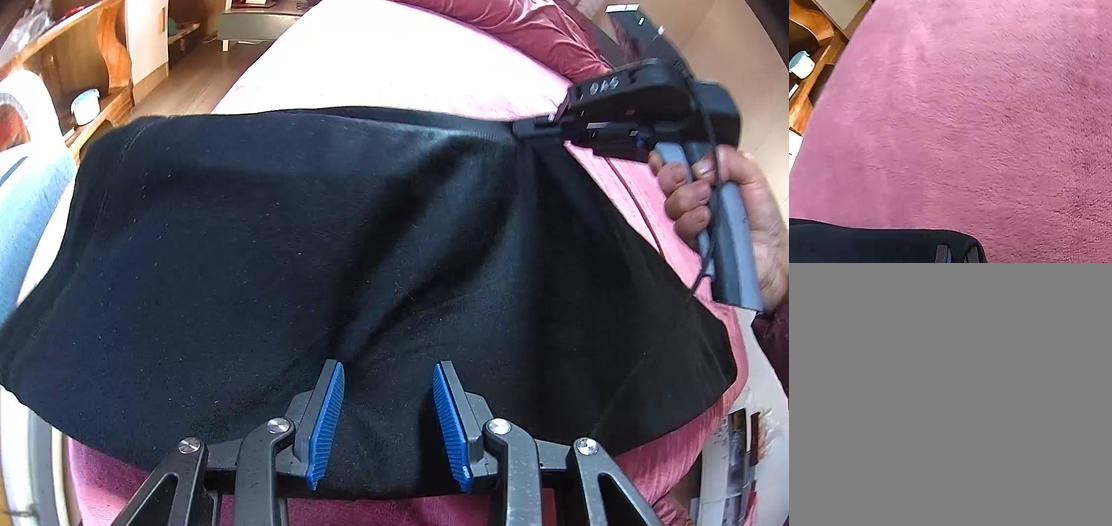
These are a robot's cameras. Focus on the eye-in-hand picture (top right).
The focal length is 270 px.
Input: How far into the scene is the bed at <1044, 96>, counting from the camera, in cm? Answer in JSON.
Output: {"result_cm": 15.9}
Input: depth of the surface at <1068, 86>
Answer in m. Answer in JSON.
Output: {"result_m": 0.157}
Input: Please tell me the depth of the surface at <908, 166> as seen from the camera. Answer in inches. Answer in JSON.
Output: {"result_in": 6.8}
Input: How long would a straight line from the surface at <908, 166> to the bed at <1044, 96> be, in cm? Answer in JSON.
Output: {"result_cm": 9.8}
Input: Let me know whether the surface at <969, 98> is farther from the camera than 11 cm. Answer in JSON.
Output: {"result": true}
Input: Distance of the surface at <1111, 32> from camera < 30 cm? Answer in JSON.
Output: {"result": true}
